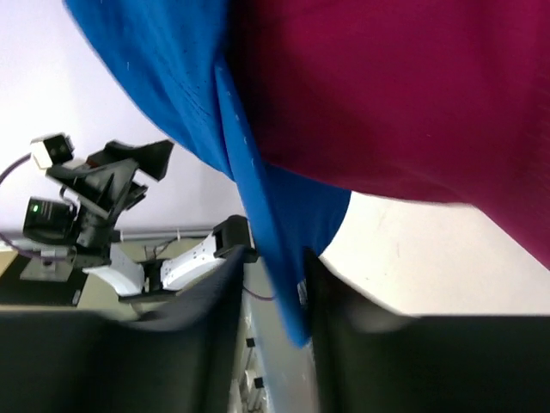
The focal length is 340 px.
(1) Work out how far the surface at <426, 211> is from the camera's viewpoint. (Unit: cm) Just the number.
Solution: 35.2
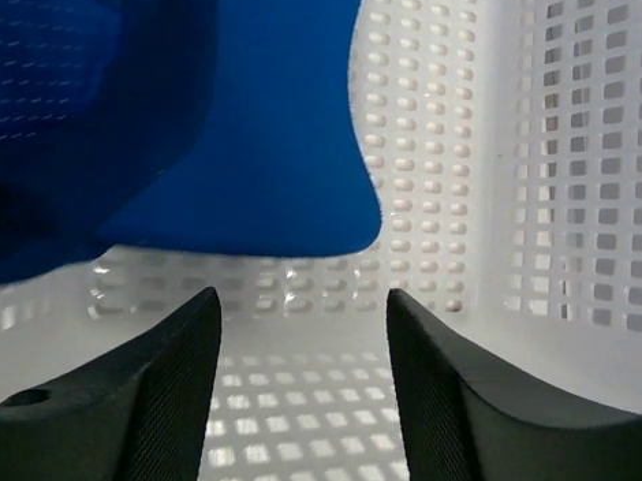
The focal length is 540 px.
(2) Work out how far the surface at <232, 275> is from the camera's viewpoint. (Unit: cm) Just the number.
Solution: 23.9
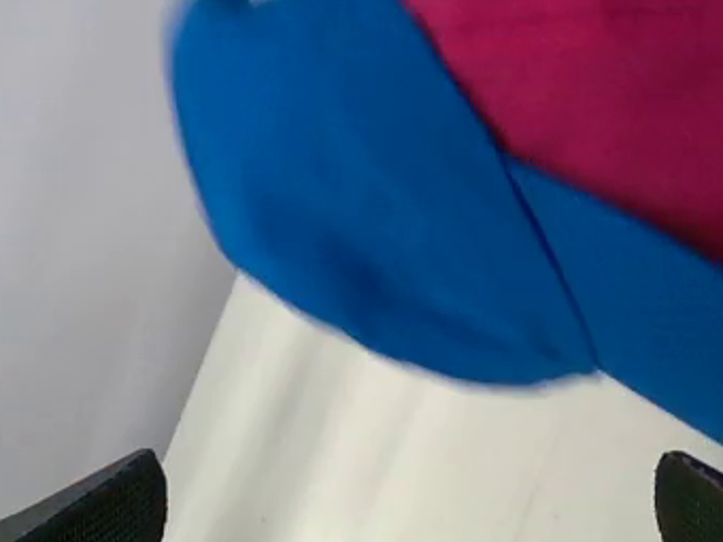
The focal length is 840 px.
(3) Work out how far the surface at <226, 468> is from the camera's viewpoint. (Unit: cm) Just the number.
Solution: 74.9
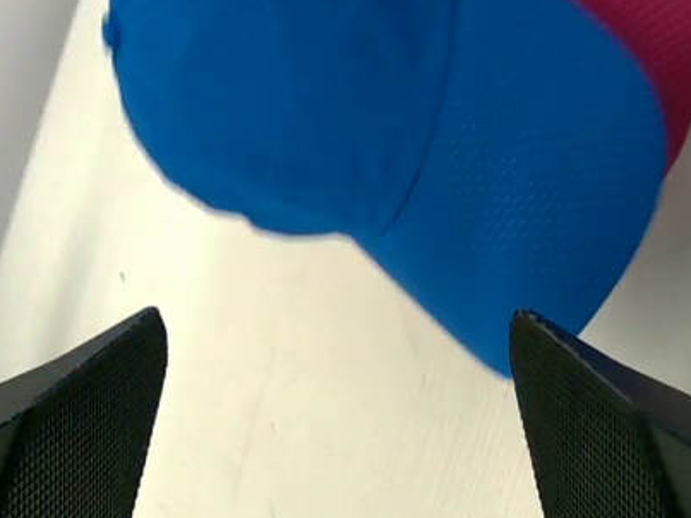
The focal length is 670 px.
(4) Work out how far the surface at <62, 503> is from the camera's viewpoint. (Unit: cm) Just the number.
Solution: 9.7
